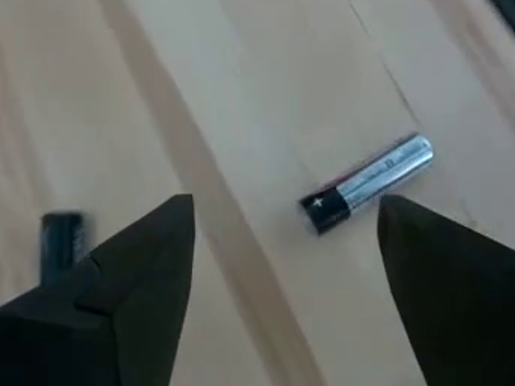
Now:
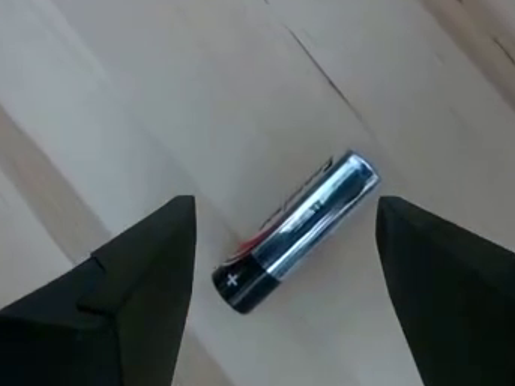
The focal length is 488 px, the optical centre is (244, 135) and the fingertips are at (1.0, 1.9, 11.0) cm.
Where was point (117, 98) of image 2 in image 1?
[250, 68]
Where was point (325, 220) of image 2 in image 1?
[394, 173]
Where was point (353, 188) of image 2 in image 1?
[417, 156]
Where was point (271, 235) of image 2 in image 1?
[352, 176]
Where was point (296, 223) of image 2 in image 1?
[373, 171]
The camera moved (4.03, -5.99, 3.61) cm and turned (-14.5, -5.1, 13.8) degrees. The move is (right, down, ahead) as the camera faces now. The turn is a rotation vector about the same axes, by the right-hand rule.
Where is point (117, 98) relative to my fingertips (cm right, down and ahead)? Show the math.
In image 1: (250, 68)
Lens distortion: small
Without the rotation = (250, 68) rotated by (14.5, 5.1, -13.8) degrees = (262, -70)
Disparity in y = -70 − 98 = -168 px
Pixels from centre = -70 − 135 = -205 px
Depth = (focal length × move down − pixels from centre × move ahead) / disparity = (488 × (-5.99) − (-205) × 3.61) / (-168) = (-2923.12 − (-740.05)) / (-168) = -2183.07 / (-168) = 13.0 cm
Right of the camera = (x − centre x) × depth / focal length = (117 − 244) × 13.0 / 488 = -3.4 cm
Down from the camera = (y − centre y) × depth / focal length = (98 − 135) × 13.0 / 488 = -1.0 cm
Offset = (right, down, depth) − fingertips = (-3.4, -1.0, 13.0) − (1.0, 1.9, 11.0) = (-4.4, -2.9, 2.0) cm
Would closing now pinch that exact spot? no
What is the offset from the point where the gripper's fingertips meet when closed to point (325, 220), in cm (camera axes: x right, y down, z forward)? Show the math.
In image 1: (394, 173)
Lens distortion: small
Without the rotation = (394, 173) rotated by (14.5, 5.1, -13.8) degrees = (437, 4)
Disparity in y = 4 − 220 = -216 px
Pixels from centre = 4 − 135 = -131 px
Depth = (focal length × move down − pixels from centre × move ahead) / disparity = (488 × (-5.99) − (-131) × 3.61) / (-216) = (-2923.12 − (-472.91)) / (-216) = -2450.21 / (-216) = 11.3 cm
Right of the camera = (x − centre x) × depth / focal length = (325 − 244) × 11.3 / 488 = 1.9 cm
Down from the camera = (y − centre y) × depth / focal length = (220 − 135) × 11.3 / 488 = 2.0 cm
Offset = (right, down, depth) − fingertips = (1.9, 2.0, 11.3) − (1.0, 1.9, 11.0) = (0.9, 0.1, 0.3) cm
Would closing now pinch that exact spot? yes
